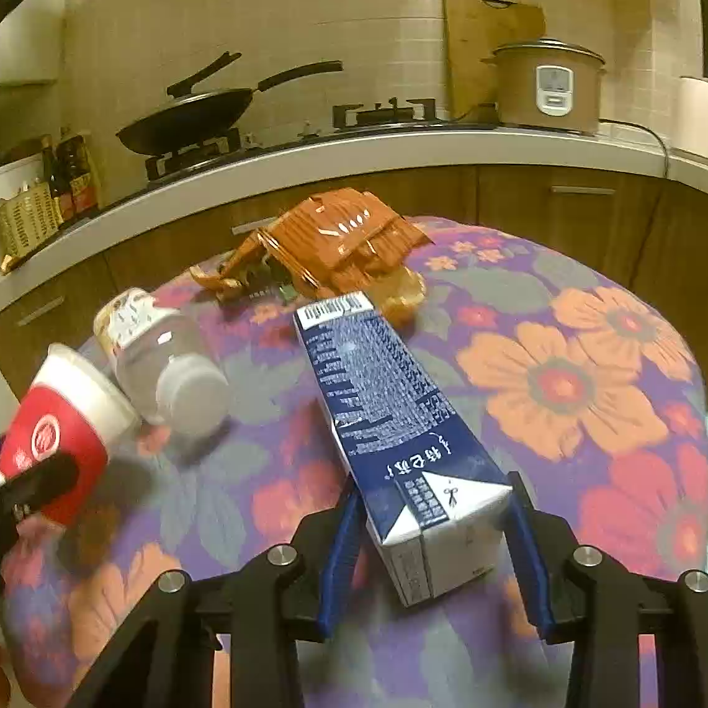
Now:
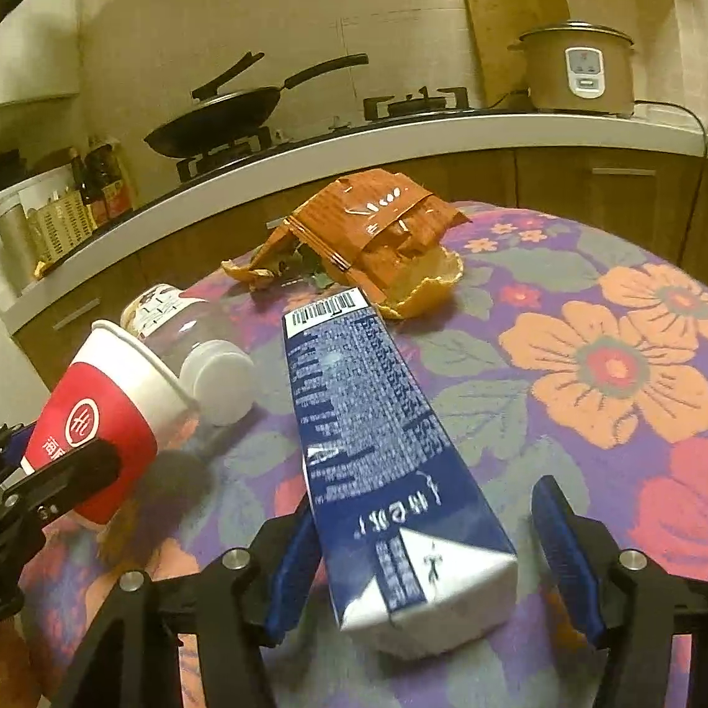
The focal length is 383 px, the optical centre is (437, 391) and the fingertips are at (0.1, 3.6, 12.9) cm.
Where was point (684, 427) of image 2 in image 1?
[625, 443]
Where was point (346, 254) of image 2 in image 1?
[316, 271]
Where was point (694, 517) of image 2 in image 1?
[633, 523]
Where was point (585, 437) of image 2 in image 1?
[534, 450]
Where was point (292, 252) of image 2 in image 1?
[260, 262]
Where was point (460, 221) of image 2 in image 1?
[423, 243]
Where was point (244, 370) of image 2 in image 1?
[217, 384]
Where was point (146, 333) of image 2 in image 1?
[122, 343]
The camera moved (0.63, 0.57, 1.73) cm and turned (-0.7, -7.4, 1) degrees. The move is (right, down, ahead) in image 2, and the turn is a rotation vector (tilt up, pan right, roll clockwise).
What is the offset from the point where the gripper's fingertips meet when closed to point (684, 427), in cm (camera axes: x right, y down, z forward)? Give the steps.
Match in image 1: (625, 443)
Lens distortion: too large to triangulate
Depth by eye ≈ 14.7 cm
Right of the camera ≈ 11.3 cm
Down from the camera ≈ 1.7 cm
Offset = (right, down, depth) - fingertips = (11.3, 1.7, 14.7) - (0.1, 3.6, 12.9) = (11.2, -1.9, 1.8) cm
Would closing now pinch that exact spot? no
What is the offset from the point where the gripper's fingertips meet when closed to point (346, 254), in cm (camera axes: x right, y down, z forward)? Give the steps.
Match in image 1: (316, 271)
Lens distortion: too large to triangulate
Depth by eye ≈ 21.7 cm
Right of the camera ≈ -5.5 cm
Down from the camera ≈ -8.3 cm
Offset = (right, down, depth) - fingertips = (-5.5, -8.3, 21.7) - (0.1, 3.6, 12.9) = (-5.6, -11.9, 8.8) cm
Would closing now pinch that exact spot? no
